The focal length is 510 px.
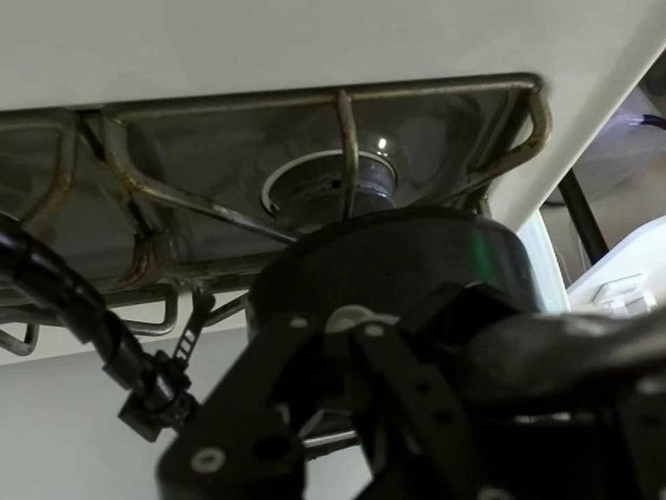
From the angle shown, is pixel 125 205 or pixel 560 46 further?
pixel 125 205

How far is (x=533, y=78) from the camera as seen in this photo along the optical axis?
24.9 cm

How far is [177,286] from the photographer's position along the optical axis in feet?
1.278

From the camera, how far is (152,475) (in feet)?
0.262

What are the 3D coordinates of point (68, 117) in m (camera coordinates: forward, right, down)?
(0.224, -0.112, -0.056)

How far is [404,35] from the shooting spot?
0.698ft

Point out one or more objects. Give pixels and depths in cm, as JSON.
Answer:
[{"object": "blurred metal handle", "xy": [544, 355], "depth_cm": 10.4}]

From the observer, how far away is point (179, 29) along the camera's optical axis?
0.195 m

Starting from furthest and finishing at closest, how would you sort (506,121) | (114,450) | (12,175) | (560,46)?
(114,450) > (506,121) > (12,175) > (560,46)

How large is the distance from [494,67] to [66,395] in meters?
0.438

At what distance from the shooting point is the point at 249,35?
202 mm

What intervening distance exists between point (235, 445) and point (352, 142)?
171 millimetres

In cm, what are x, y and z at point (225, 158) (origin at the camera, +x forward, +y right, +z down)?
(27.5, -5.7, -4.9)

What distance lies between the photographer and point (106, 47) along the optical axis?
0.197 m

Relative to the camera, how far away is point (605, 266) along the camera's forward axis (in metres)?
1.142

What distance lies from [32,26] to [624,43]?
0.249 meters

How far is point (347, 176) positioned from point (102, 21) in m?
0.116

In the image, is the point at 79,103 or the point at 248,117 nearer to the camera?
the point at 79,103
